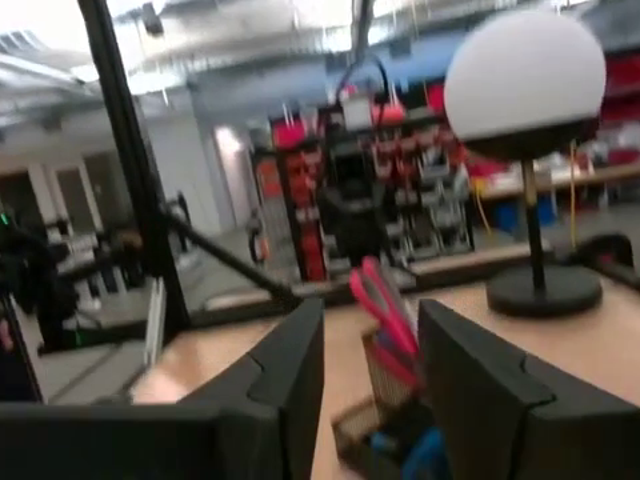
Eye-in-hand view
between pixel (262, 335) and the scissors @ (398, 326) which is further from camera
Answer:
pixel (262, 335)
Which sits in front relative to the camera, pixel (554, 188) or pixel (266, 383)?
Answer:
pixel (266, 383)
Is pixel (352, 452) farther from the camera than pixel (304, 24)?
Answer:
no
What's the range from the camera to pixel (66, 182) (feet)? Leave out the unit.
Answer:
16
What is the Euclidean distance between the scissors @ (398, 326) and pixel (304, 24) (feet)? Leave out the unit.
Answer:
17
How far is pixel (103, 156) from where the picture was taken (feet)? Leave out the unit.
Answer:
16
